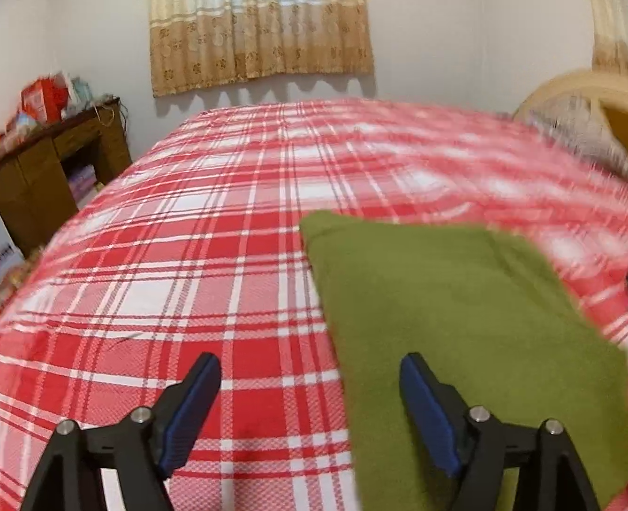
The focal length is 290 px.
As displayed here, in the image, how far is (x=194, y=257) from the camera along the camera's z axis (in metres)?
0.269

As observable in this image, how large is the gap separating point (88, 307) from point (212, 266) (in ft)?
0.440

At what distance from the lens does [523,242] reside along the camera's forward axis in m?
0.216

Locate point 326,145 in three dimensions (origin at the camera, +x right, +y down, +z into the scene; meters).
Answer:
(0.025, -0.221, 0.547)

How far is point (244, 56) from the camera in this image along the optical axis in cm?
150.3

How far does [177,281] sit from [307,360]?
142mm

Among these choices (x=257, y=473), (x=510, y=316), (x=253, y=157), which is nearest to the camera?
(x=257, y=473)

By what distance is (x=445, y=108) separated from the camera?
1.158m

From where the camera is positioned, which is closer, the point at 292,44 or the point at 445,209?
the point at 445,209

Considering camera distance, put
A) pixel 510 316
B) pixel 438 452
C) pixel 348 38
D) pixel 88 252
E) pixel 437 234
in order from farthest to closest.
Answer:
1. pixel 348 38
2. pixel 88 252
3. pixel 437 234
4. pixel 510 316
5. pixel 438 452

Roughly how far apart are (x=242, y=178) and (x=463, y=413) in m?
0.418

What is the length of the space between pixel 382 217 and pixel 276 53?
176.5cm

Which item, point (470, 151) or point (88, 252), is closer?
point (88, 252)

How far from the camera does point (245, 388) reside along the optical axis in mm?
166

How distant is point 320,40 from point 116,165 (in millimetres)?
1627

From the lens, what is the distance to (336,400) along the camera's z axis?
0.525ft

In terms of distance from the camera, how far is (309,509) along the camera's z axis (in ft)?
0.344

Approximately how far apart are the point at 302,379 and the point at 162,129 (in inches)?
87.28

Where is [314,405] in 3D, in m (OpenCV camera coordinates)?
(0.001, 0.090, 0.158)

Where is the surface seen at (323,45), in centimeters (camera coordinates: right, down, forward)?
(7.1, -139.4, 153.1)

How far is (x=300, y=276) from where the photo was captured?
9.83 inches

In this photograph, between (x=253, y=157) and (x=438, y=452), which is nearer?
(x=438, y=452)

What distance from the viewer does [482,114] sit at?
115.8 cm
